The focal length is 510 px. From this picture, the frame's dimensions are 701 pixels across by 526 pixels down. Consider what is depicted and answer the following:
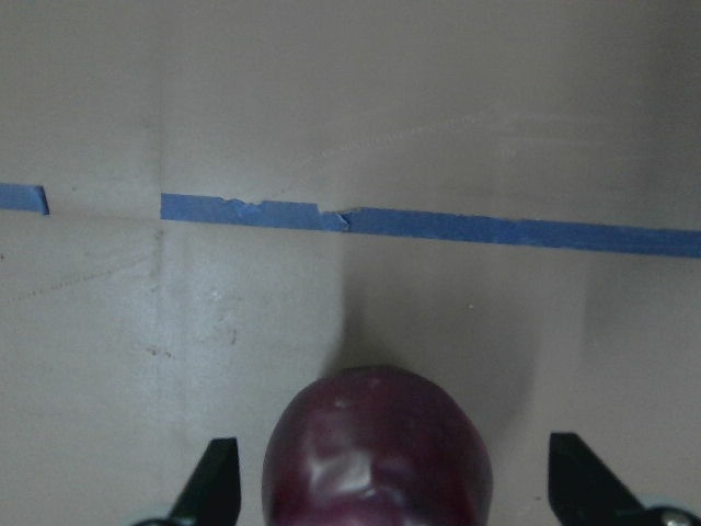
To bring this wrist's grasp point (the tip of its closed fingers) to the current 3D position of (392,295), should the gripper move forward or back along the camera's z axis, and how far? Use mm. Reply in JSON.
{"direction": "forward", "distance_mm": 36}

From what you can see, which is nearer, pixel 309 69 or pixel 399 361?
pixel 309 69

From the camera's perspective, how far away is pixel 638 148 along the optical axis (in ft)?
0.590

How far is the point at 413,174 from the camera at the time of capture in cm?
18.6

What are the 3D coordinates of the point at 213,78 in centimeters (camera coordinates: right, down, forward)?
(-5.0, -6.6, 18.3)

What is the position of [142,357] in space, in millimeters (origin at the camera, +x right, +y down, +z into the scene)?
(-85, 39, 207)

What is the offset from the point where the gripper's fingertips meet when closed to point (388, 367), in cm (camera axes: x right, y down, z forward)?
(0.2, -1.7, 3.5)

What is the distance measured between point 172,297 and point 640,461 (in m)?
0.198

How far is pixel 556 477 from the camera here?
0.139 m

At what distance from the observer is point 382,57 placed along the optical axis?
0.586 ft

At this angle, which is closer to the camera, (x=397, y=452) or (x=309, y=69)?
(x=397, y=452)

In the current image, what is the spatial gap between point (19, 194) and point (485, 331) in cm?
18.8

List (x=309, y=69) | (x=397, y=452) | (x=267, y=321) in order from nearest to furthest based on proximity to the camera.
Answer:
(x=397, y=452), (x=309, y=69), (x=267, y=321)

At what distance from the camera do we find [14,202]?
197mm

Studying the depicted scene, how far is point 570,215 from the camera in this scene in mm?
186

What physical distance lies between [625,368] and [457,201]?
93 mm

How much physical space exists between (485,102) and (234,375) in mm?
142

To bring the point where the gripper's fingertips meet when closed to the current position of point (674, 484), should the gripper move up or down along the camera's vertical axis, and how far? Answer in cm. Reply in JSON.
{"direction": "down", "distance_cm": 3.3}

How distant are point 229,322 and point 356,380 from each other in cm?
6.3

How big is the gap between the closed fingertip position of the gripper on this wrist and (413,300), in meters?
0.057

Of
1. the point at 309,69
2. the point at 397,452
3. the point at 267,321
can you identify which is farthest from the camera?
the point at 267,321

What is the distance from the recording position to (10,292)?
0.205 meters

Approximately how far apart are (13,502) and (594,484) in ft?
0.792

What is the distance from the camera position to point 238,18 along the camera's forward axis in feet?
0.586

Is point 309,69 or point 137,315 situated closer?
point 309,69

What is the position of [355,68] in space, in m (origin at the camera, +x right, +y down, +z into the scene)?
(0.001, -0.069, 0.180)

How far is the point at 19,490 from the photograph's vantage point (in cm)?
22.5
